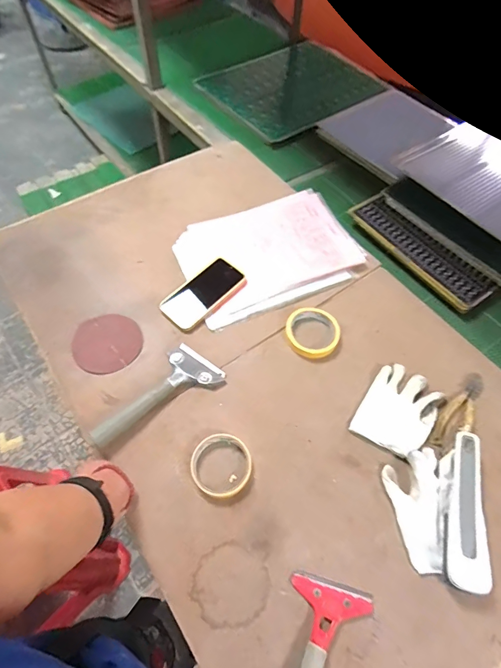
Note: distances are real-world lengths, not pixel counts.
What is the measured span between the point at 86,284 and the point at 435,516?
69.2 cm

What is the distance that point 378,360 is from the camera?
26.17 inches

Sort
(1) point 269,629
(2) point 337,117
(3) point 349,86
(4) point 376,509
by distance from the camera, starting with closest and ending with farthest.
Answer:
1. (1) point 269,629
2. (4) point 376,509
3. (2) point 337,117
4. (3) point 349,86

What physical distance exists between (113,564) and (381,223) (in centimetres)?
116.9

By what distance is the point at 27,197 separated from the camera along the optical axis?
6.202ft

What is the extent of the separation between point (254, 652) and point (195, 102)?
4.396 feet

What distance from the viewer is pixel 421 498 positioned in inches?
21.15

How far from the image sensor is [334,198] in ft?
3.178

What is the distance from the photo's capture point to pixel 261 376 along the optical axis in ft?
2.111

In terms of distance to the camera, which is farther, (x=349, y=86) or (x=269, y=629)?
(x=349, y=86)

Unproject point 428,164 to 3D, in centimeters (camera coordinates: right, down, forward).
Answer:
(43.7, -41.6, 93.7)

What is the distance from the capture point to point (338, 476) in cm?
56.1

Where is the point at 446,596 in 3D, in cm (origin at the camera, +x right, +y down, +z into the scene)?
(24.7, 33.0, 48.1)

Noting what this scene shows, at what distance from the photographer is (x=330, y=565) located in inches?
19.74

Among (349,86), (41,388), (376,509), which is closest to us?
(376,509)

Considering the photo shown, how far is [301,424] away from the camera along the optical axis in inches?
23.75

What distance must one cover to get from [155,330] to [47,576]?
0.424 meters

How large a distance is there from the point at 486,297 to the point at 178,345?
0.610 metres

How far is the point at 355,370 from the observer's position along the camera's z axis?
2.152 ft

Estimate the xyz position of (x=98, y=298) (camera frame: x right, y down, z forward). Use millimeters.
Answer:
(-282, -65, 709)

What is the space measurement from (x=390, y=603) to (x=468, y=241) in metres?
0.720

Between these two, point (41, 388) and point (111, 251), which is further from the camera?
point (41, 388)

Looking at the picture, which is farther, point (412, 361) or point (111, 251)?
point (111, 251)
